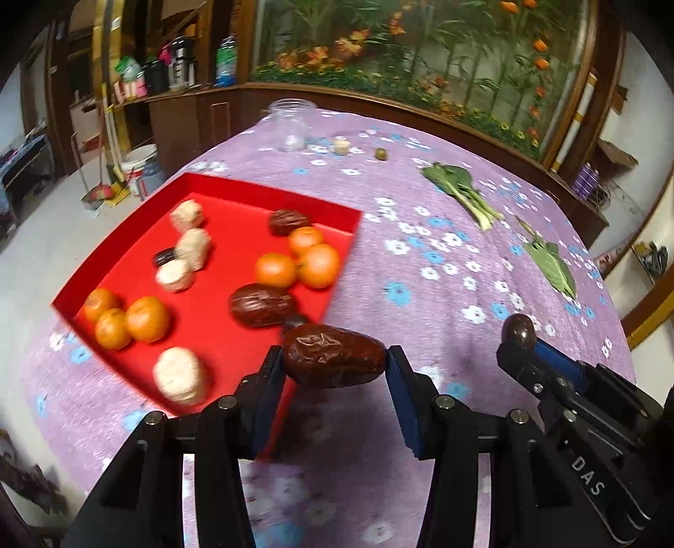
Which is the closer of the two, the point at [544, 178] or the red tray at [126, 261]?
the red tray at [126, 261]
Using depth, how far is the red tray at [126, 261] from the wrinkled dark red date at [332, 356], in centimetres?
25 cm
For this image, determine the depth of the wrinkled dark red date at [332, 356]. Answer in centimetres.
10 cm
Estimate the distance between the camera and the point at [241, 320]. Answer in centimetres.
18 cm
